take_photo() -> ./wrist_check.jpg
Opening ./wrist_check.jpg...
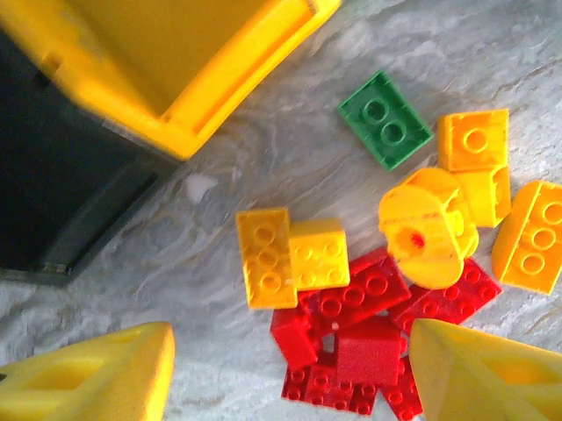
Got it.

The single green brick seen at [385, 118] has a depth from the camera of 196 millimeters.
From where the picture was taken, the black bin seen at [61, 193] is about 237 millimeters away.
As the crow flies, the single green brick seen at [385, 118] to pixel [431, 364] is 148 millimeters.
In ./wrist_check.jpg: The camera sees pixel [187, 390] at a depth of 266 millimeters.
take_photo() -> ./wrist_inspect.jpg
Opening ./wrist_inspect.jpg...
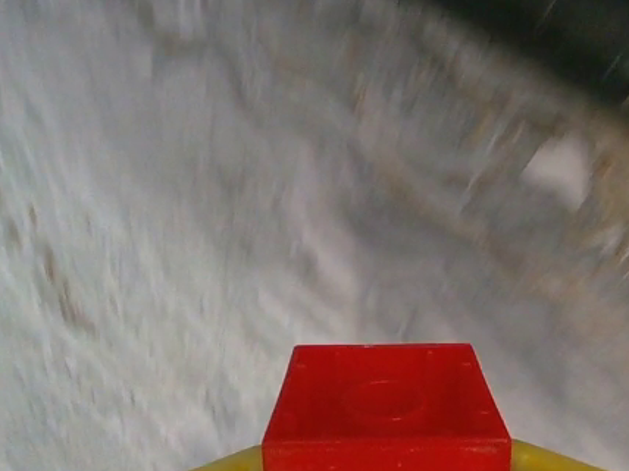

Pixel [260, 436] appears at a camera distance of 193 millimeters.
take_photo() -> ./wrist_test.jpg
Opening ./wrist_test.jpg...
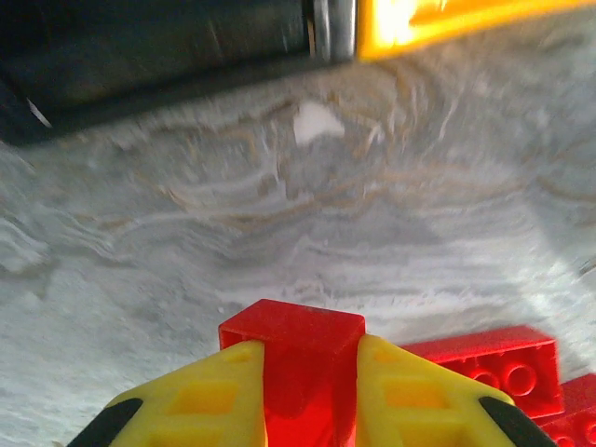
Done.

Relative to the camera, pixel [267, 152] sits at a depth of 155 millimeters.
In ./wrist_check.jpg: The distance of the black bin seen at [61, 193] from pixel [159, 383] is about 204 millimeters.
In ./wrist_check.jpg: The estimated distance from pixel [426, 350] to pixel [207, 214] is 179 millimeters.
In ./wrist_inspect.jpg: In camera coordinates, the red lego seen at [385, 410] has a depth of 82 millimeters.
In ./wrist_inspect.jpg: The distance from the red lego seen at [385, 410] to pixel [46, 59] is 175 millimeters.
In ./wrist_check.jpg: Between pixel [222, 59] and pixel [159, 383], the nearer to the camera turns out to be pixel [159, 383].
